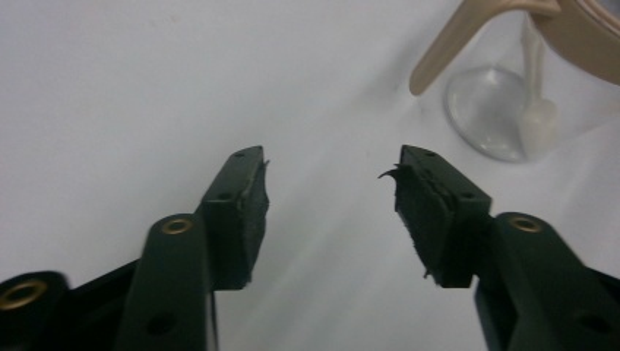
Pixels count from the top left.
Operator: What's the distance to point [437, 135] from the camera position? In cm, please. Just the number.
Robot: 20.3
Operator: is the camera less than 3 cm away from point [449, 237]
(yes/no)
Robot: No.
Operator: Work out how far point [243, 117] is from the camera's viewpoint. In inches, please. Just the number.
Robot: 7.4
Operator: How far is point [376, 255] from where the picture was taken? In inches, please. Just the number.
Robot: 6.7
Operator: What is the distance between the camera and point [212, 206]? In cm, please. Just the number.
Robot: 7.5
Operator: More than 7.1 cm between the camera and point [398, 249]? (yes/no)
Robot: Yes.
